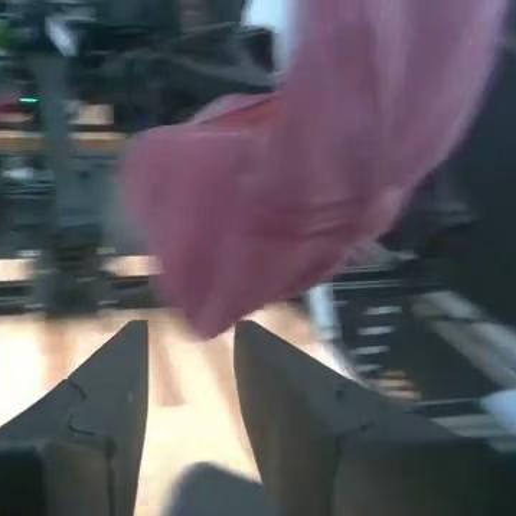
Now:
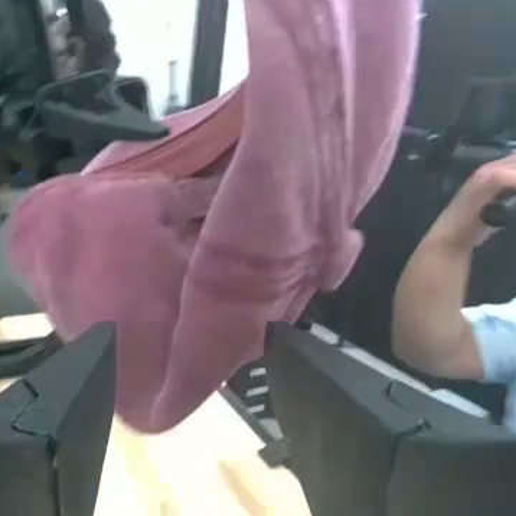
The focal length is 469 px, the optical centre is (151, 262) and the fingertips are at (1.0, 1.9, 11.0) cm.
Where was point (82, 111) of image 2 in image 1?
[202, 64]
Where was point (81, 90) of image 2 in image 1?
[205, 43]
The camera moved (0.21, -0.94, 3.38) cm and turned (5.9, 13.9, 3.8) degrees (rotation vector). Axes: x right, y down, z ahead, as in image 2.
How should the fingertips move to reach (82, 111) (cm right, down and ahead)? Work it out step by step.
In image 1: (202, 64)
Lens distortion: small
Without the rotation = (202, 64) rotated by (-5.9, -13.9, -3.8) degrees = (77, 119)
Shift in y = 119 - 111 = 8 px, too small to triangulate
Depth ≈ 29.0 cm
Right of the camera = (x - centre x) × depth / focal length = (82 - 151) × 29.0 / 469 = -4.3 cm
Down from the camera = (y - centre y) × depth / focal length = (111 - 262) × 29.0 / 469 = -9.3 cm
From the fingertips = (right, down, depth) - fingertips = (-4.3, -9.3, 29.0) - (1.0, 1.9, 11.0) = (-5.3, -11.2, 18.0) cm
Between the fingers? no
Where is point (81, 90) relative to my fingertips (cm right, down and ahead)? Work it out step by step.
In image 1: (205, 43)
Lens distortion: small
Without the rotation = (205, 43) rotated by (-5.9, -13.9, -3.8) degrees = (78, 99)
Shift in y = 99 - 90 = 9 px, too small to triangulate
Depth ≈ 28.7 cm
Right of the camera = (x - centre x) × depth / focal length = (81 - 151) × 28.7 / 469 = -4.3 cm
Down from the camera = (y - centre y) × depth / focal length = (90 - 262) × 28.7 / 469 = -10.5 cm
From the fingertips = (right, down, depth) - fingertips = (-4.3, -10.5, 28.7) - (1.0, 1.9, 11.0) = (-5.3, -12.4, 17.7) cm
Between the fingers? no
